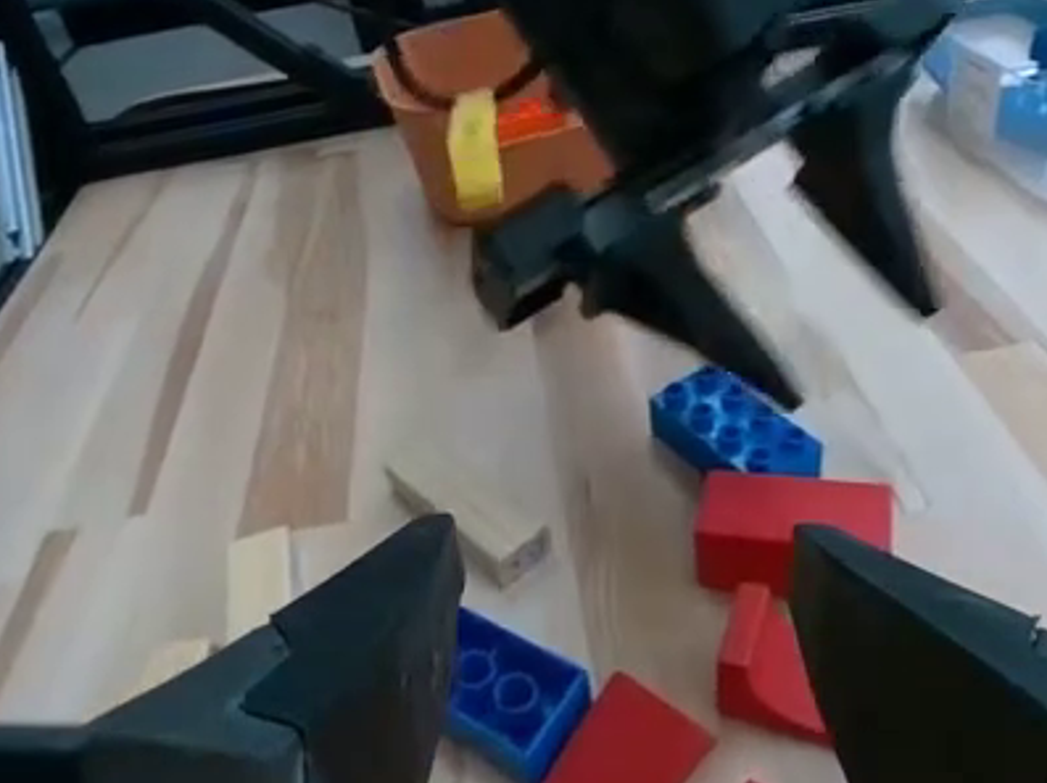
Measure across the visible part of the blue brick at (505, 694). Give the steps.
Real size ≈ 3.4 cm
Opposite edges: (478, 749), (531, 643)
Size in pixels = √((531 − 478)² + (749 − 643)²) = 119 px
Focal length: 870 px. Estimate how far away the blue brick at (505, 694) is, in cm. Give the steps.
Distance from the camera = focal length × real size / size in pixels = 870 × 3.4 / 119 = 24.9 cm
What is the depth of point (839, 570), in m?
0.092
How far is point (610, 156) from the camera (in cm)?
28.7
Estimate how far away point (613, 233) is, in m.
0.254
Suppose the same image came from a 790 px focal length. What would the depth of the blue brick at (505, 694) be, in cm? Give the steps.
Distance from the camera = focal length × real size / size in pixels = 790 × 3.4 / 119 = 22.6 cm
